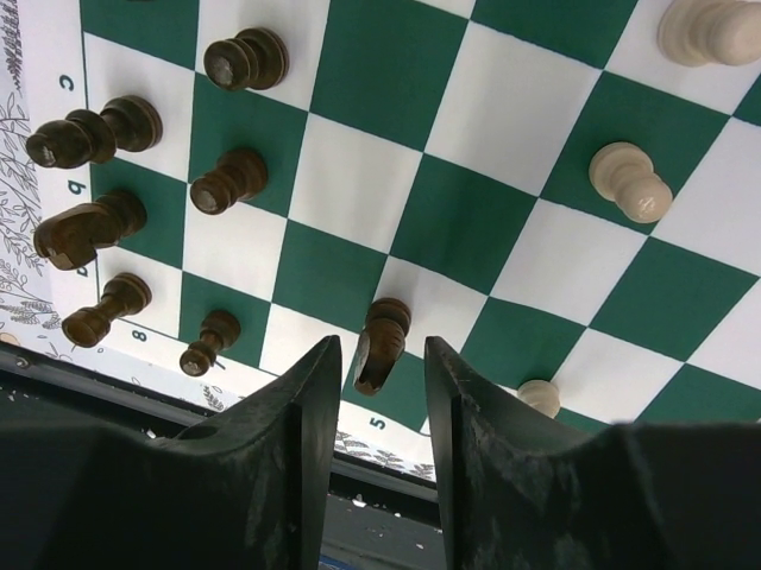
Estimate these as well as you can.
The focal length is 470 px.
ok so the small dark brown chess pawn located at (127, 125) and the small dark-brown wooden pawn located at (220, 327), which one is further away from the camera in this shot
The small dark-brown wooden pawn
How wide is the small dark brown chess pawn located at (127, 125), so I know how far to open the claw?
0.6 in
I want to know how far the green-and-white checked board located at (429, 135) is from the small dark-brown wooden pawn located at (220, 327).
4.3 in
